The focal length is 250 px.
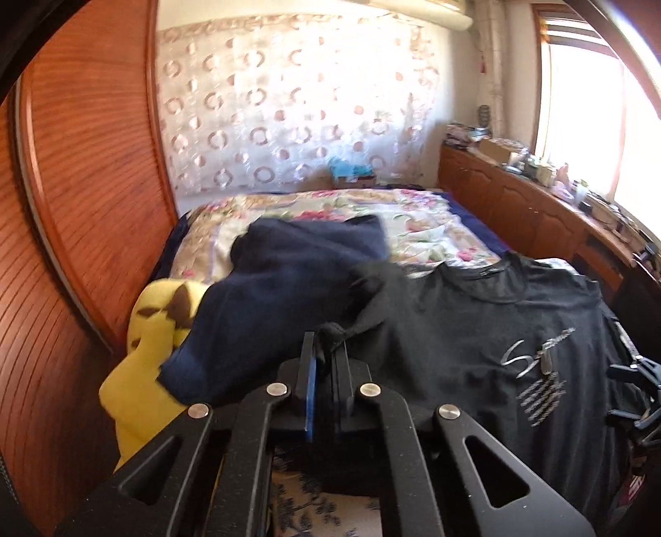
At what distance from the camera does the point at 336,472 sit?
0.438 feet

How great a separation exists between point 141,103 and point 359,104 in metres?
1.56

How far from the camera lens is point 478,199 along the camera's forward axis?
166.3 cm

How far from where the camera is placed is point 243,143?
65.30 inches

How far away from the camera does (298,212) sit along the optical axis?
1162mm

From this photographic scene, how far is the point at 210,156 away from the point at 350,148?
1097 millimetres

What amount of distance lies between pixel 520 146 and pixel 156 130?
232.0 cm

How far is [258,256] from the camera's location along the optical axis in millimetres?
232

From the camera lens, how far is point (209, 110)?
143.8 centimetres

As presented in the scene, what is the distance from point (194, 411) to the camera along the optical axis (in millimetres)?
64

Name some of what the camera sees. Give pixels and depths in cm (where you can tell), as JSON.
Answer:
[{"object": "cluttered wooden cabinet", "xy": [516, 206], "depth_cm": 129.9}, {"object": "floral bedspread", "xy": [330, 215]}, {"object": "navy garment", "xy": [289, 281], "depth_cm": 19.9}, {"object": "sleeve", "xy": [355, 305], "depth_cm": 17.5}, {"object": "yellow plush toy", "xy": [153, 330], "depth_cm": 30.1}]

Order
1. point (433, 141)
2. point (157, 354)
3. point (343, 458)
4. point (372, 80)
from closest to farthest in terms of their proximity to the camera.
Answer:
point (343, 458)
point (157, 354)
point (372, 80)
point (433, 141)

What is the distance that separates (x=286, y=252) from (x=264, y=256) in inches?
0.80

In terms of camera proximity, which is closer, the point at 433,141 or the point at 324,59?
the point at 324,59

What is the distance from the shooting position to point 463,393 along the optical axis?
20.3cm

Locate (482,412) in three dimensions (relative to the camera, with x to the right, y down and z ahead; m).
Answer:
(0.150, 0.129, 0.184)

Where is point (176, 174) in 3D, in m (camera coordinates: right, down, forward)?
(-1.185, -0.817, 1.665)

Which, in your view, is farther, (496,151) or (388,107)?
(388,107)
